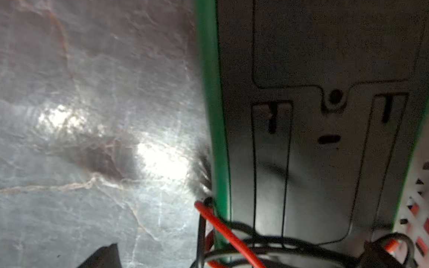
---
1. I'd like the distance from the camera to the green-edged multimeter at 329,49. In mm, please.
73
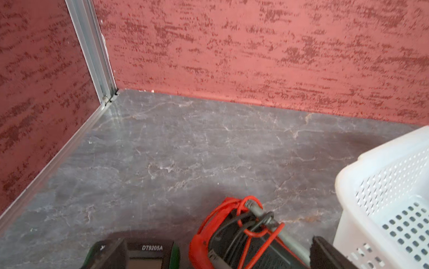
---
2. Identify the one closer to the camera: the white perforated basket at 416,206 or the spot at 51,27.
white perforated basket at 416,206
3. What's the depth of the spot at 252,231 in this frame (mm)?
166
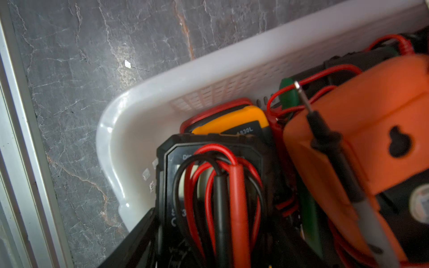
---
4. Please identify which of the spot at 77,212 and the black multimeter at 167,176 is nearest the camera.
black multimeter at 167,176
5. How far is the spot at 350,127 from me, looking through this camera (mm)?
72
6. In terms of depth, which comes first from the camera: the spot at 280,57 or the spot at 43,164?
spot at 280,57
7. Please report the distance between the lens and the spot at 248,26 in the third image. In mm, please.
173
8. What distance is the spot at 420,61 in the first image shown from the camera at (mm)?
78
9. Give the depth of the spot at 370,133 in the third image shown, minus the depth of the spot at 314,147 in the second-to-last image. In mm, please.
-282
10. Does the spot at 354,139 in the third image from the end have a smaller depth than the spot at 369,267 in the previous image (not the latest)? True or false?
True
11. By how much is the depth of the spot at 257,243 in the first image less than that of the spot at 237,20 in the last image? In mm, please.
66
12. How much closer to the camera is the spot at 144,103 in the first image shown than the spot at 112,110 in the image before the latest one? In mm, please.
276
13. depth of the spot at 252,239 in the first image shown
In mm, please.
104
